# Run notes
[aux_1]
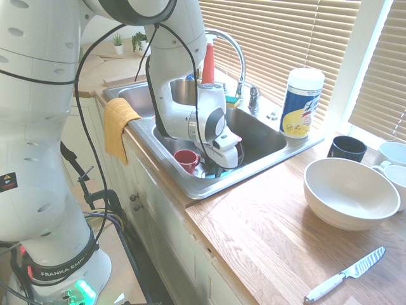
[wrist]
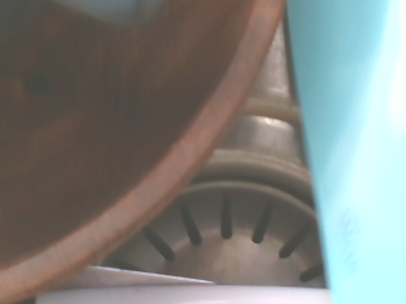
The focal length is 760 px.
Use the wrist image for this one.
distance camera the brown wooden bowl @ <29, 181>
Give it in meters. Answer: 0.197 m
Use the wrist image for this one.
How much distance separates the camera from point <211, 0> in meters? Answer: 0.186 m
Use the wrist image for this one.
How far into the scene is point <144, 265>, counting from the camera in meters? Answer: 0.213 m
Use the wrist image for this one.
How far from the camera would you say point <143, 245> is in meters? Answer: 0.213 m
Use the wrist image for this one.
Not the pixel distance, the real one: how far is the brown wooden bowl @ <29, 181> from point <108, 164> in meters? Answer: 0.022 m
